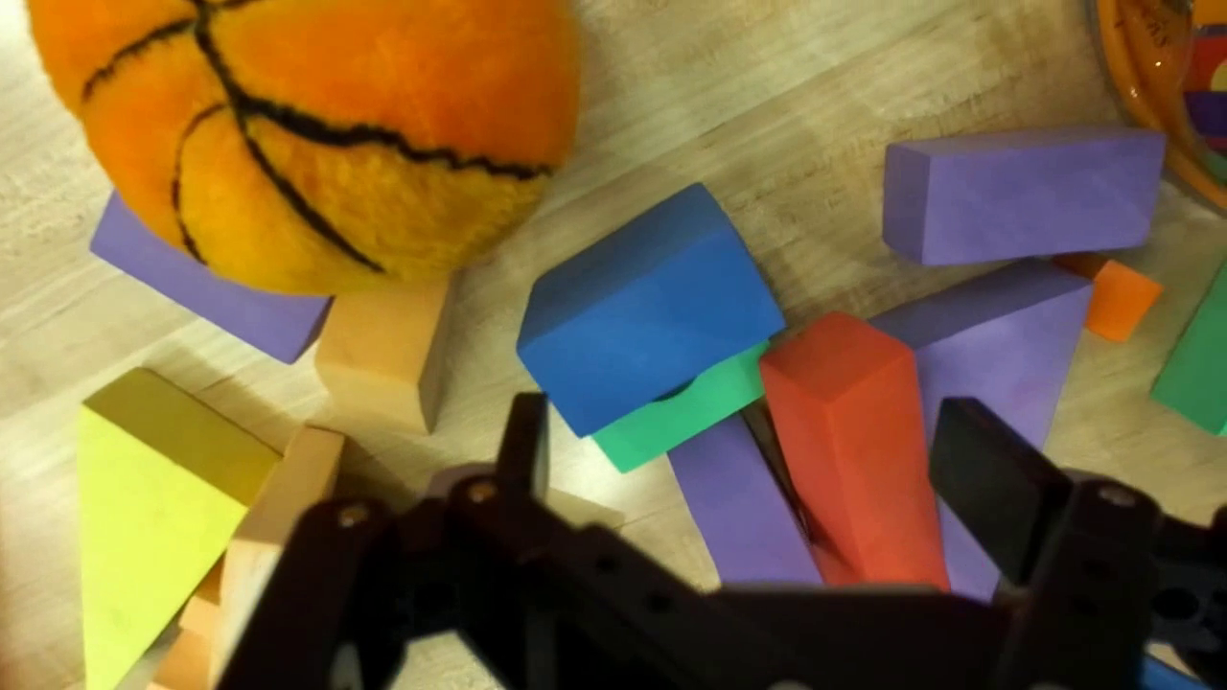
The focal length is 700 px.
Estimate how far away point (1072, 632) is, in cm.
7.8
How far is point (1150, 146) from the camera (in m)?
0.223
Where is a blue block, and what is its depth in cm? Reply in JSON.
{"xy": [654, 305], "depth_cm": 20.2}
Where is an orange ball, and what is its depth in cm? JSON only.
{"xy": [330, 135], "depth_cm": 15.6}
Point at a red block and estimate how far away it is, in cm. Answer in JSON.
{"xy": [841, 384], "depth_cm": 22.0}
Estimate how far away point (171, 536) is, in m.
0.279
